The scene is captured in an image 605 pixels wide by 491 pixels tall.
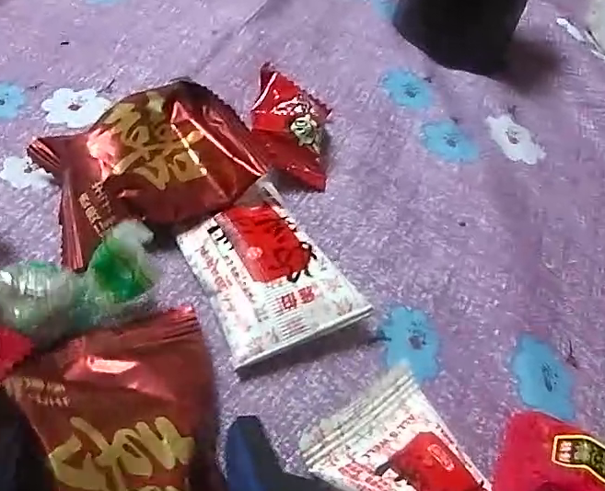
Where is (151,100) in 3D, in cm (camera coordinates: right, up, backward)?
(-4.4, 4.4, -16.3)

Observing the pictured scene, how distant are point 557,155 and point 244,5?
0.15 meters

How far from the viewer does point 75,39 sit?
0.21m

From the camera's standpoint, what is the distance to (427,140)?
21.2 cm

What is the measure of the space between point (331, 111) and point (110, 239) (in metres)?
0.11

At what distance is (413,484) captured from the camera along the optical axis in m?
0.12

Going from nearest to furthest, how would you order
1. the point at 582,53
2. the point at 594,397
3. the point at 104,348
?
the point at 104,348 < the point at 594,397 < the point at 582,53

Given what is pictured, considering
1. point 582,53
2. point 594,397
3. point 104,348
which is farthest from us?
point 582,53

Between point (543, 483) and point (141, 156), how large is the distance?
0.14 meters

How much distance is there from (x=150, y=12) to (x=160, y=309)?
162 millimetres

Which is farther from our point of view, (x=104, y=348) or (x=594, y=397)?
(x=594, y=397)

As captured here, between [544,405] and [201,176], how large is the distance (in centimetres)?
12.2

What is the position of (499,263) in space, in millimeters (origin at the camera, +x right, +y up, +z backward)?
(66, -5, -181)

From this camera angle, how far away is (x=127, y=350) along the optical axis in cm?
11.9

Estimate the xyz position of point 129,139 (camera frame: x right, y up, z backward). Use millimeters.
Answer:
(-47, 30, -150)

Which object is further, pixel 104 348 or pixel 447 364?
pixel 447 364

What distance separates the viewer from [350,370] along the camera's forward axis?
5.77 inches

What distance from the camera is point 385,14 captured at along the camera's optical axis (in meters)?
0.27

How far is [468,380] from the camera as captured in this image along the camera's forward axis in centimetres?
15.2

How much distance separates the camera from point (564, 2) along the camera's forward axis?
0.35 m

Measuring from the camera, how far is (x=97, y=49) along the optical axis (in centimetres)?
21.4

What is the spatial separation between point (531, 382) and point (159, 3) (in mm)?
219

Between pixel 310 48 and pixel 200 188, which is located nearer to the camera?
pixel 200 188
